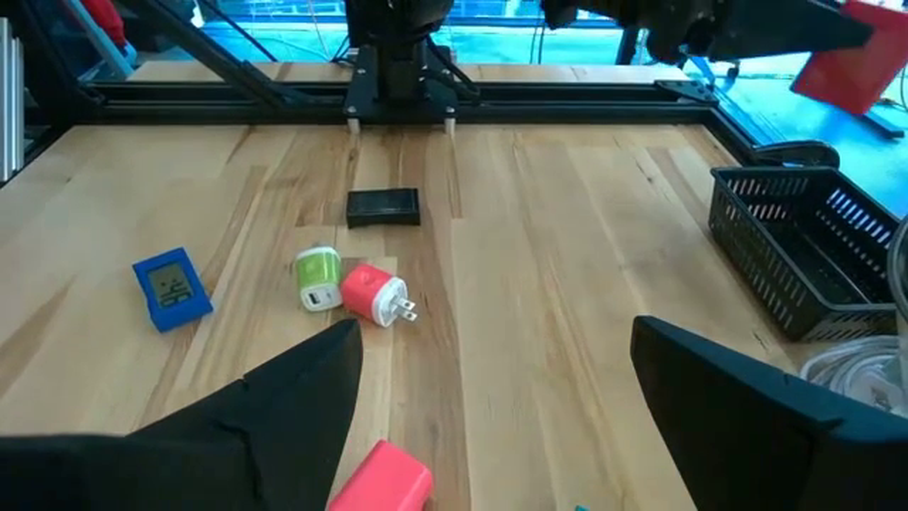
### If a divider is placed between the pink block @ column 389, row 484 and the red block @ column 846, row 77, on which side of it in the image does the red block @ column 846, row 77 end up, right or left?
right

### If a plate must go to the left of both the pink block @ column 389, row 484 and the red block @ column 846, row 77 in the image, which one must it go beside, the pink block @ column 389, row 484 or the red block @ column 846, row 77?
the pink block

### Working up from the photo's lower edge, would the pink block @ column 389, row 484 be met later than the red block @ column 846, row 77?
no

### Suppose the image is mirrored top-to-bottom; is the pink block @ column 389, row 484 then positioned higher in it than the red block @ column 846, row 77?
yes

